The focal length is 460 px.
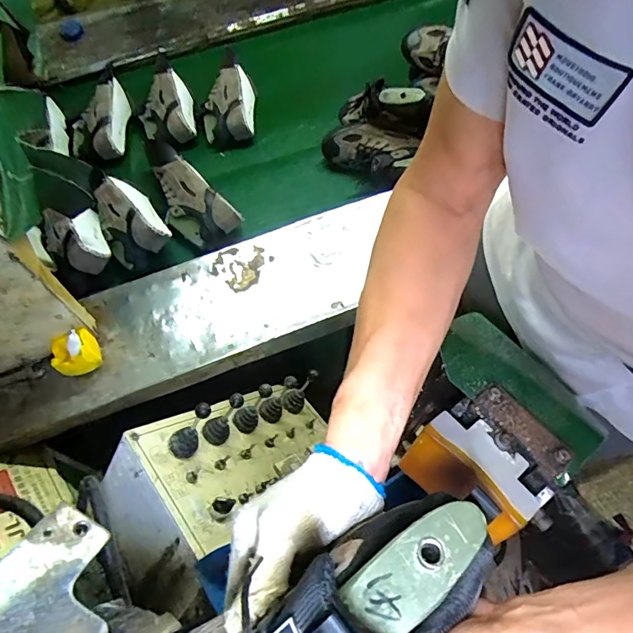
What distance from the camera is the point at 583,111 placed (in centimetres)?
23.5

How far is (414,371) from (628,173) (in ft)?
0.638

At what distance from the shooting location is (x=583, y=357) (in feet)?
1.501

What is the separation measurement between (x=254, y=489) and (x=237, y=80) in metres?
0.963

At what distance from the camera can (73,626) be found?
0.285 m

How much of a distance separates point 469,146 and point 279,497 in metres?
0.281

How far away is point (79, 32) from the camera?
125.1 centimetres

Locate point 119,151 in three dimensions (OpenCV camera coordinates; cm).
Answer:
(-47.1, -39.5, 109.6)

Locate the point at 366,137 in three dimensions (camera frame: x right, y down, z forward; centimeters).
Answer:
(11.1, -39.4, 101.0)

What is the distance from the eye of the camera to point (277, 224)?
1.009 metres

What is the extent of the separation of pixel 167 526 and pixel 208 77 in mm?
1133

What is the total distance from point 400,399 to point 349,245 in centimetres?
57.3

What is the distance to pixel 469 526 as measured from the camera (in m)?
0.273

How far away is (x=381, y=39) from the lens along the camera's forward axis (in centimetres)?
134.8

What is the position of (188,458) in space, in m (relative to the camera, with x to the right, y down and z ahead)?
(-0.179, 0.199, 0.640)

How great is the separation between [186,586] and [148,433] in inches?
7.88

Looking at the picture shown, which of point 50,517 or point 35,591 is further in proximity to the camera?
point 50,517

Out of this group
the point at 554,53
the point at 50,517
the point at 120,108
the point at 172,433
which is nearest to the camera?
the point at 554,53

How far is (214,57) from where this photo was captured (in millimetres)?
1274

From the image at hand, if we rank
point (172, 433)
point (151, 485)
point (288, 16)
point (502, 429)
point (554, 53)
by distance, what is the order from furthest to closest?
point (288, 16) → point (172, 433) → point (151, 485) → point (502, 429) → point (554, 53)

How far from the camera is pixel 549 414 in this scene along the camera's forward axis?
0.417 meters

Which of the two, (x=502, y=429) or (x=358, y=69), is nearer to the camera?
(x=502, y=429)

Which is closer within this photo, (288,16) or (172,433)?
(172,433)
